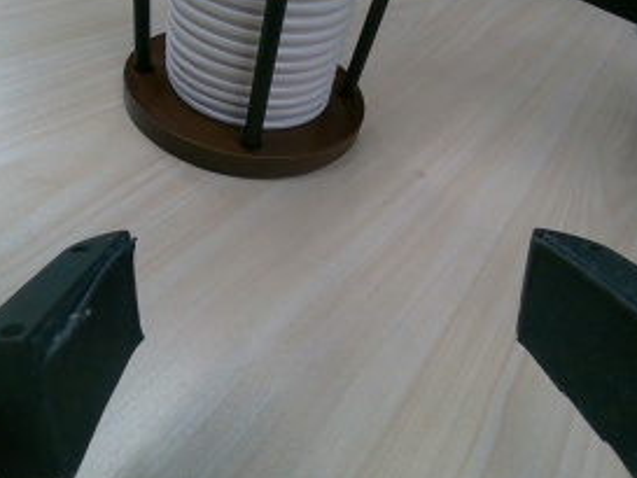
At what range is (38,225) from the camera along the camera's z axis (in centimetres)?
15.6

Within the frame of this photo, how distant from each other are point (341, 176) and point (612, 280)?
0.488ft

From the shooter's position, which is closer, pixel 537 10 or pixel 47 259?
pixel 47 259

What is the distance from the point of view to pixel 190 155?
0.191 m

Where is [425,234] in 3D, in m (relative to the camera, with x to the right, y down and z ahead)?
(0.042, -0.002, 0.204)

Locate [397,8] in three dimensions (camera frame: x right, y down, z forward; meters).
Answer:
(0.056, -0.166, 0.364)

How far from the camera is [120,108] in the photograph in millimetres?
206

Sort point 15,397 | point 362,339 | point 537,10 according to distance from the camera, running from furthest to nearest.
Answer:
point 537,10 > point 362,339 > point 15,397

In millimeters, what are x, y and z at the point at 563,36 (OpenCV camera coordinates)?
(195, -163, 415)

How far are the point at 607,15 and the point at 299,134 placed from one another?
43.2cm

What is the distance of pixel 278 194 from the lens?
196 millimetres

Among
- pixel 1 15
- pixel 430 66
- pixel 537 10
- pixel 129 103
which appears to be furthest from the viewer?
pixel 537 10

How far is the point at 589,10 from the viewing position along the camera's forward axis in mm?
482

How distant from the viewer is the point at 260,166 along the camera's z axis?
7.63 inches

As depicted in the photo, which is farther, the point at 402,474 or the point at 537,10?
the point at 537,10

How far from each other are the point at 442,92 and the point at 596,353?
0.240 m

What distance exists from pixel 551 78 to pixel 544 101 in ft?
0.137

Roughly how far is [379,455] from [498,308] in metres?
0.076

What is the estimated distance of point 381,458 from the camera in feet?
0.453

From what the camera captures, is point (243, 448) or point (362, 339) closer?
point (243, 448)

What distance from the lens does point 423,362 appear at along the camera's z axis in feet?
0.534

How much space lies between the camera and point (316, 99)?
208 mm

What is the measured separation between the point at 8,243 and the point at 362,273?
116 millimetres
